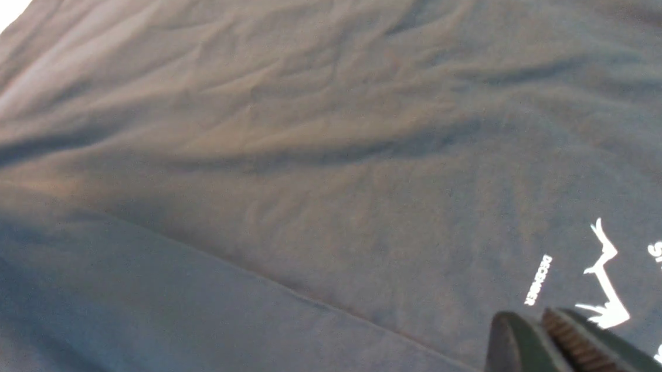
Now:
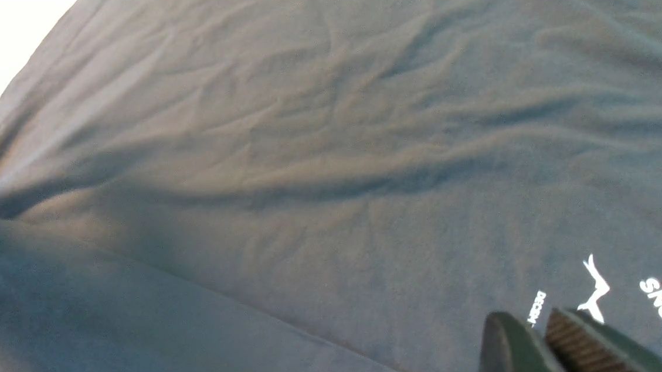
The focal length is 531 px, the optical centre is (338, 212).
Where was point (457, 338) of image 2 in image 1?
[460, 303]
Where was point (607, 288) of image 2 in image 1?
[614, 252]
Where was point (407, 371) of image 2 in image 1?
[410, 335]
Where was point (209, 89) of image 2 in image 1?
[206, 46]
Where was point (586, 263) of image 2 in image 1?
[593, 227]
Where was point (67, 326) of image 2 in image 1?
[66, 288]
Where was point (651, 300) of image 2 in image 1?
[659, 264]
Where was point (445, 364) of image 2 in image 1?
[448, 328]
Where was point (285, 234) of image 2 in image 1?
[286, 196]
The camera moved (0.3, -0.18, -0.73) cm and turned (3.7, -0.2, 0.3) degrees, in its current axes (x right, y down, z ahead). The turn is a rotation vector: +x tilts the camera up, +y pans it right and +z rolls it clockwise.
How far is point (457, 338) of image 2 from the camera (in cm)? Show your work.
Same point in image 1: (460, 303)
Lens distortion: small
With the camera's turn undone = (460, 303) rotated by (-3.7, 0.2, -0.3) degrees = (464, 338)
Disparity in x = 464 - 457 = 7 px, too small to triangulate
Depth by eye ~ 29.9 cm
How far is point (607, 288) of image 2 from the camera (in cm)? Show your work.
Same point in image 1: (614, 252)
Lens distortion: small
With the camera's turn undone = (614, 252) rotated by (-3.7, 0.2, -0.3) degrees = (619, 285)
Disparity in x = 619 - 607 = 12 px
Pixels from centre = 619 - 338 = 281 px
Depth = (focal length * move right - pixels from centre * move ahead) / disparity = (531 * 0.3 - 281 * (-0.73)) / 12 = (159.3 - (-205.13)) / 12 = 364.43 / 12 = 30.4 cm
